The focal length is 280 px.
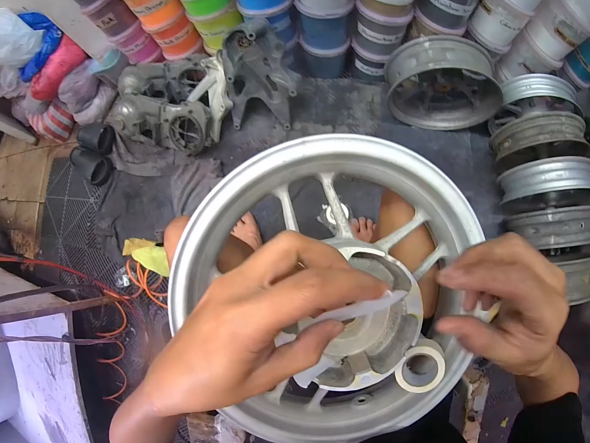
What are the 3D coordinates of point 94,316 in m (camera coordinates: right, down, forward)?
(-0.778, 0.373, 0.849)

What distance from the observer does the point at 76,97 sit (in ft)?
2.626

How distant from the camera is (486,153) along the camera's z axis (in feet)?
2.626

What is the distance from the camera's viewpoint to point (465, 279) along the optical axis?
0.129m

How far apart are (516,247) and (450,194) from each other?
15.2cm

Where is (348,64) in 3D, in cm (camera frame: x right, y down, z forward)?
(18.9, -54.4, 86.0)

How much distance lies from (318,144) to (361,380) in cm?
23.0

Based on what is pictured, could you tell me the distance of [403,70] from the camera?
0.629 m

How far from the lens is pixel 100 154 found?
2.878ft

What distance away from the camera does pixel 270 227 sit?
835mm

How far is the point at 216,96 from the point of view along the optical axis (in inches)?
30.99

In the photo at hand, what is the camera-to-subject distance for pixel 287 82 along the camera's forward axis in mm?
705

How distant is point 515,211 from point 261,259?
39.58 inches

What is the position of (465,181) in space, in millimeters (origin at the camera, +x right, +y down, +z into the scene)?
(559, -128, 794)

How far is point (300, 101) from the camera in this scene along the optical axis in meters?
0.886

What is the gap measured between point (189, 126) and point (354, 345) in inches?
31.40

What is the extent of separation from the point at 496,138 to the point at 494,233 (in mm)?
301
